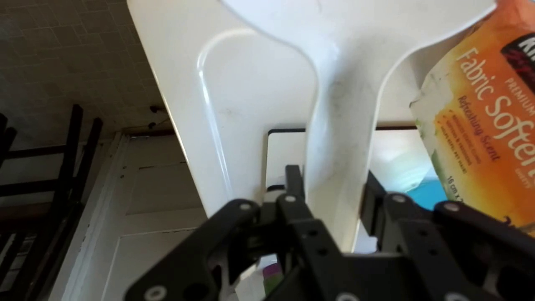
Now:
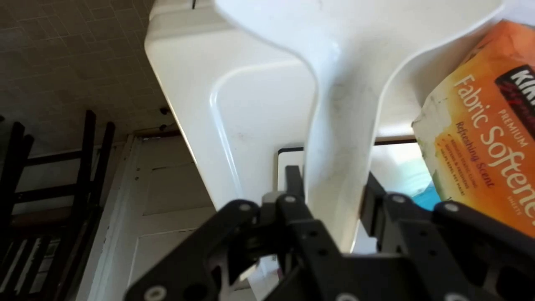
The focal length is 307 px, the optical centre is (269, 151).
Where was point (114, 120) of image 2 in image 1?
[102, 116]
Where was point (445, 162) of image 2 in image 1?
[445, 140]
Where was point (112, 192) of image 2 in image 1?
[95, 189]
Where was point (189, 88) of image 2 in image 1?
[175, 50]
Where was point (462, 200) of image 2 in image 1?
[463, 179]
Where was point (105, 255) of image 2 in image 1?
[83, 254]
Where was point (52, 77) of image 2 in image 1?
[40, 68]
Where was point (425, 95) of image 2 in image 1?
[425, 74]
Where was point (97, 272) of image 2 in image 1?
[74, 272]
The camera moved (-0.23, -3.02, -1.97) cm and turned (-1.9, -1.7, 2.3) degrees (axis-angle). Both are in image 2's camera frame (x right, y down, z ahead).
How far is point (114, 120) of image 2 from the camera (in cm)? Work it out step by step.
In image 1: (102, 116)
Lens distortion: small
With the camera's turn undone = (102, 116) rotated by (1.9, 1.7, -2.3) degrees = (112, 113)
Disparity in y = 113 - 120 = -7 px, too small to triangulate
Depth by eye ≈ 146.5 cm
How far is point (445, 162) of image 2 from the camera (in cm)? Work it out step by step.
In image 1: (445, 140)
Lens distortion: small
With the camera's turn undone = (445, 140) rotated by (1.9, 1.7, -2.3) degrees = (457, 122)
Disparity in y = 122 - 162 = -40 px
Pixels from centre = 122 - 151 = -29 px
Depth = (focal length · move down - pixels from centre · move ahead) / disparity = (307 · (-3.02) - (-29) · (-1.97)) / (-40) = (-927.14 - 57.13) / (-40) = -984.27 / (-40) = 24.6 cm
